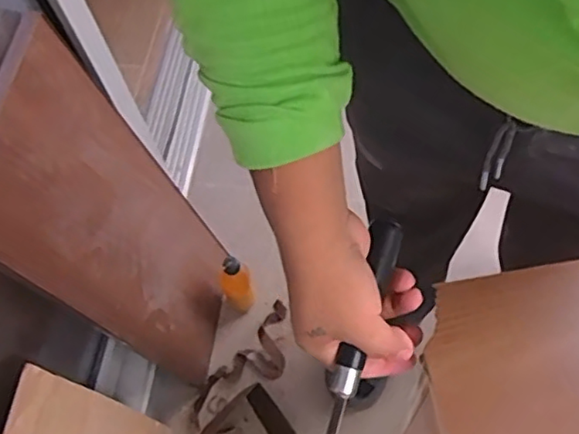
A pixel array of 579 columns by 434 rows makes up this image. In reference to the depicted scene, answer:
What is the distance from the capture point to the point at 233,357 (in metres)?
1.114

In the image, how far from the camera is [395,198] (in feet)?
2.322

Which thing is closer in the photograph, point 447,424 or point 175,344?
point 447,424

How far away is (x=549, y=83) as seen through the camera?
29.6 cm

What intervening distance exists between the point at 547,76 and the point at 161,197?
69.9cm

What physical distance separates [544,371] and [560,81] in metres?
0.216

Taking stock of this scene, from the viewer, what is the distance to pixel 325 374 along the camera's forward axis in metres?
1.092

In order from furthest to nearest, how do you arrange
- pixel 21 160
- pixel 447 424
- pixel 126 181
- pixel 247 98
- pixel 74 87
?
pixel 126 181 > pixel 74 87 > pixel 21 160 > pixel 447 424 > pixel 247 98

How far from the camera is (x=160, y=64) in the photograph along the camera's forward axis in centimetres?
130.7

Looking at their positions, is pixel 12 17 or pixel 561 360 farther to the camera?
pixel 12 17

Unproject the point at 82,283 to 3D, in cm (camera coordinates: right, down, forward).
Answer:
(-24.8, 8.2, 76.0)

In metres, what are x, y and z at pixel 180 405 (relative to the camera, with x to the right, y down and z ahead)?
(-0.190, 0.334, 1.080)

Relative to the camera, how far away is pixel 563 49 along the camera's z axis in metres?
0.260

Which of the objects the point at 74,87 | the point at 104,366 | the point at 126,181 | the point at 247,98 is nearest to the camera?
the point at 247,98

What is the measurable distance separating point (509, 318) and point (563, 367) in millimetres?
49

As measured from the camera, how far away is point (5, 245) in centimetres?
64.4

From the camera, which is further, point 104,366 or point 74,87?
point 104,366

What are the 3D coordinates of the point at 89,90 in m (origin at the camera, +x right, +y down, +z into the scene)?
(-0.236, -0.149, 0.761)

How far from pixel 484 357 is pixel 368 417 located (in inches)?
28.55

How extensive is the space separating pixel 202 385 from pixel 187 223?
305 millimetres

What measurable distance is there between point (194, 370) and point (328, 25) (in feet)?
2.683

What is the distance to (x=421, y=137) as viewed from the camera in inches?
22.87

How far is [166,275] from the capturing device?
0.940 meters
